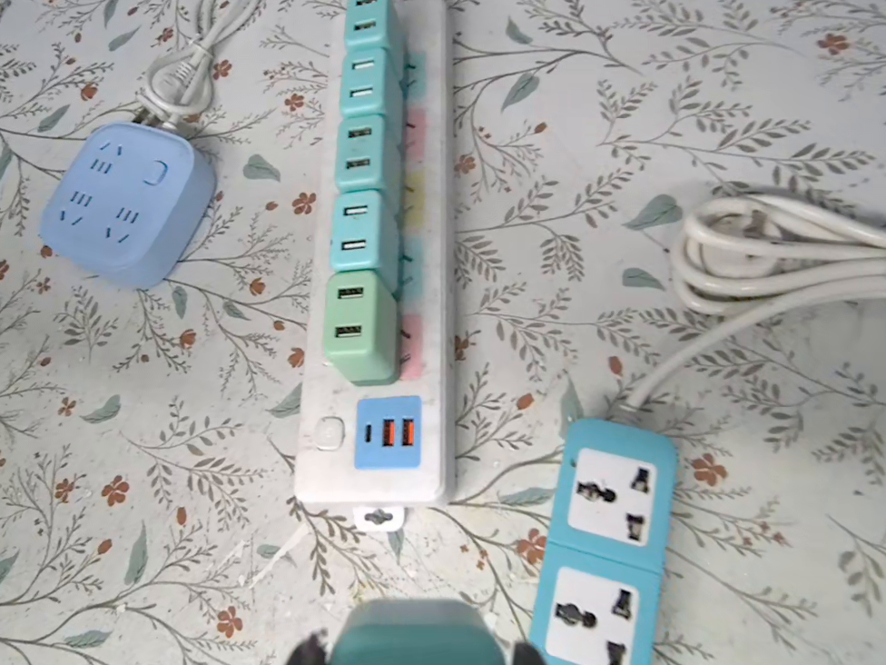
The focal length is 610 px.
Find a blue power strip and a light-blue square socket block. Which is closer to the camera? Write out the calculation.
Blue power strip: at (593, 629), depth ≈ 25.5 cm
Light-blue square socket block: at (127, 204), depth ≈ 39.6 cm
Comparison: 25.5 < 39.6
Closer to the camera: blue power strip
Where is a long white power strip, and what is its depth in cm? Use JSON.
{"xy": [369, 492], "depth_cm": 29.7}
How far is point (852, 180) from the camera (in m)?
0.326
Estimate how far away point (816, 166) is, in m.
0.333
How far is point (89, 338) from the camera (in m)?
0.405
